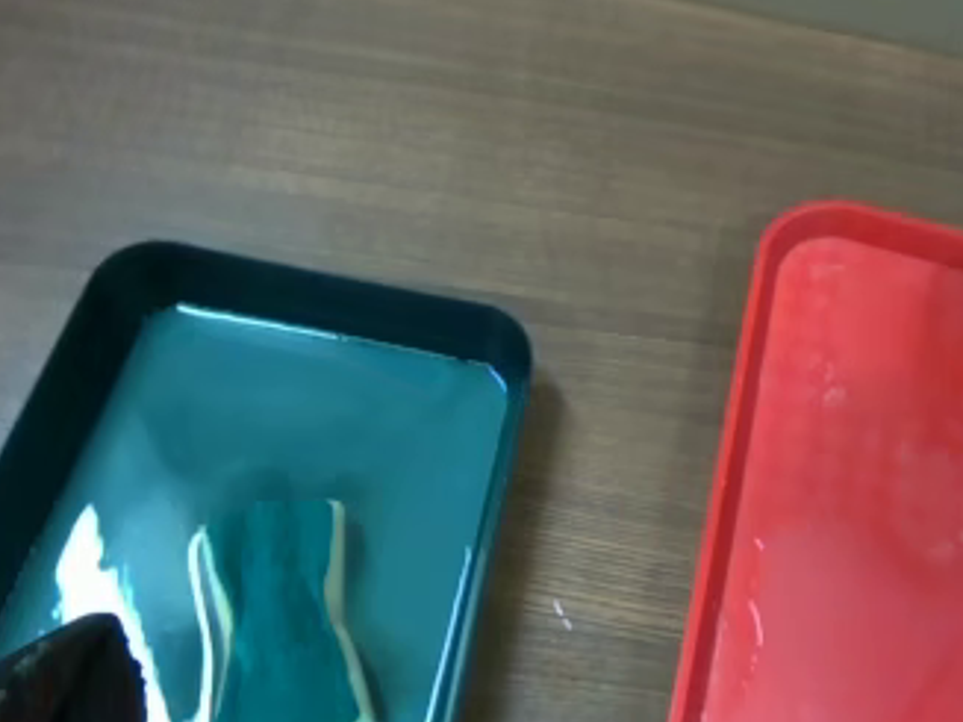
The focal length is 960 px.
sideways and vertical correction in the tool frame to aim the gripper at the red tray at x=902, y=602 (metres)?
Move 0.120 metres right and 0.211 metres down.
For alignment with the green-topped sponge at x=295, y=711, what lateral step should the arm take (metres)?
About 0.111 metres left.
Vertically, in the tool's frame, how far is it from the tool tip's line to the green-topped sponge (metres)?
Estimate: 0.191 metres down.
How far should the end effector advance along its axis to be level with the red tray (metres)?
Approx. 0.241 metres.
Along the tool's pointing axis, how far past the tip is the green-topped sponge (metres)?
Still 0.165 metres.
